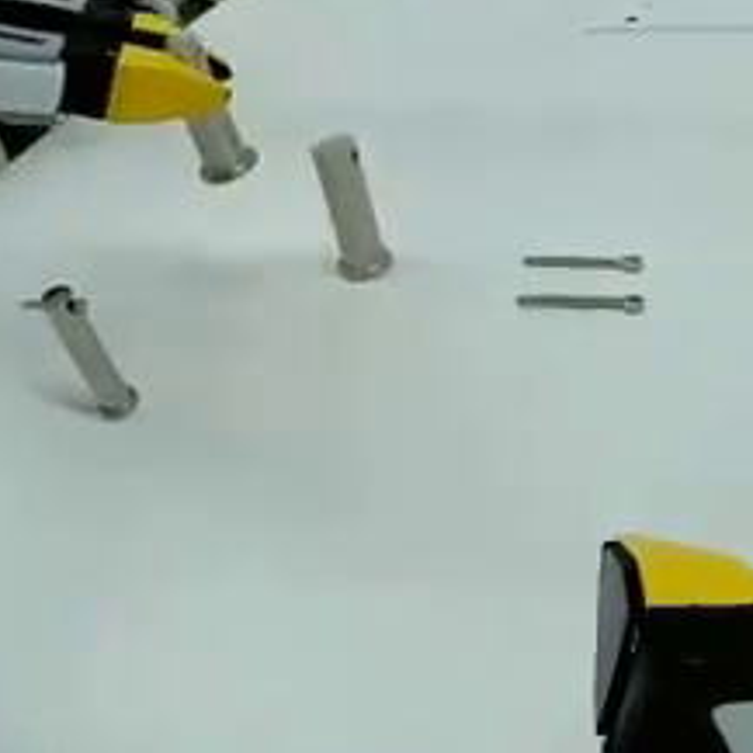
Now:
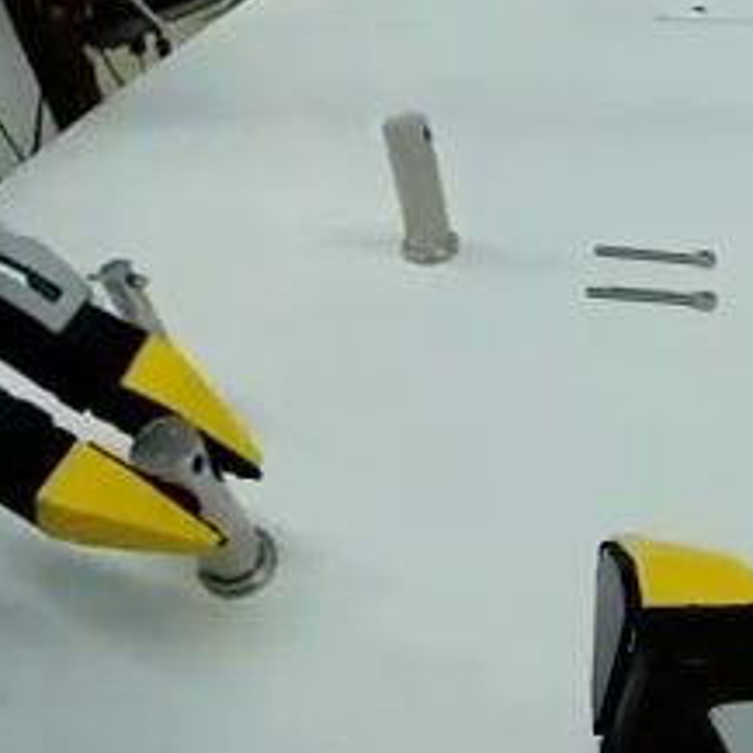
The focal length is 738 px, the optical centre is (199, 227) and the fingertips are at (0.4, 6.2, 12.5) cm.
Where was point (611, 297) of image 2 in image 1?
[539, 305]
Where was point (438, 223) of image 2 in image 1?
[371, 241]
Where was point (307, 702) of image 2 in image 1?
[266, 703]
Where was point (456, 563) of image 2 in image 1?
[396, 568]
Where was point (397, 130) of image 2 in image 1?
[326, 152]
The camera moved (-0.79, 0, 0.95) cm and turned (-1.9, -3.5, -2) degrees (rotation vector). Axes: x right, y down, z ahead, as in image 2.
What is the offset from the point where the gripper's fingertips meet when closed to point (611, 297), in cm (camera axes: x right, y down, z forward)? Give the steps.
Match in image 1: (539, 305)
Lens distortion: too large to triangulate
Depth ≈ 25.4 cm
Right of the camera ≈ 16.0 cm
Down from the camera ≈ 2.7 cm
Offset = (right, down, depth) - fingertips = (16.0, 2.7, 25.4) - (0.4, 6.2, 12.5) = (15.6, -3.5, 12.9) cm
Between the fingers? no
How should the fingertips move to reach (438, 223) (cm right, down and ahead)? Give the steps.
Match in image 1: (371, 241)
Lens distortion: too large to triangulate
Depth ≈ 30.6 cm
Right of the camera ≈ 10.3 cm
Down from the camera ≈ -0.1 cm
Offset = (right, down, depth) - fingertips = (10.3, -0.1, 30.6) - (0.4, 6.2, 12.5) = (9.9, -6.3, 18.1) cm
Between the fingers? no
